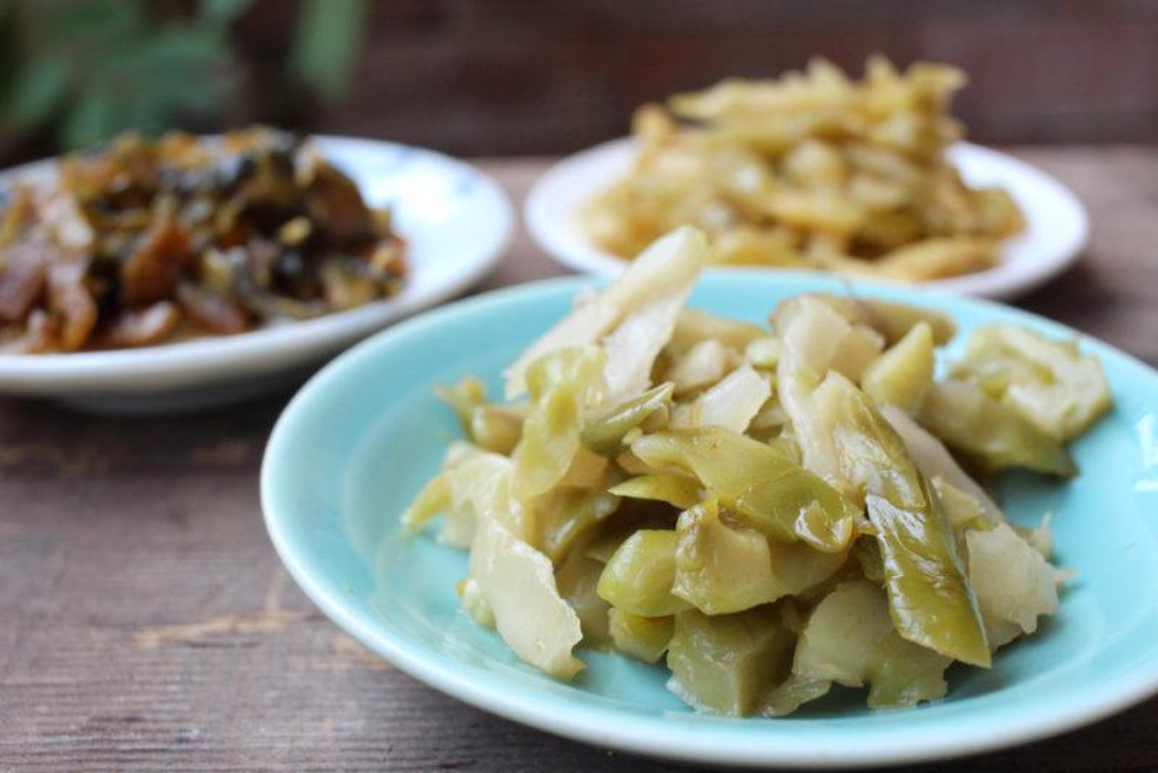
what is distance of the green pickled vegetable slice at <906, 530> to the camera
No need to be exact.
Answer: Approximately 273 mm
Are the camera and the pale yellow vegetable strip at <526, 601> separated by more than 480 mm? Write 1 for yes and 0 for no.
Answer: 0
In three-dimensional space, how far apart are the pale yellow vegetable strip at <526, 601> and the green pickled vegetable slice at <906, 530>? No need to be exact.
Answer: Approximately 64 mm
What's the length of the vector from pixel <22, 378> to pixel <555, 416>? No need to be exact.
Answer: Approximately 152 mm
How far from pixel <814, 511> is pixel <916, 608>? No need to be exact.
Answer: Approximately 22 mm
Pixel <555, 416> and pixel <22, 378>: which is further from the camera?
Answer: Pixel <22, 378>
Compute the depth of pixel <916, 608> in camera coordinates. No need to be exact.
Answer: Approximately 266 mm
Has pixel <814, 511> got more than 200 mm of space between it and the camera? Write 1 for yes and 0 for no.
Answer: 1
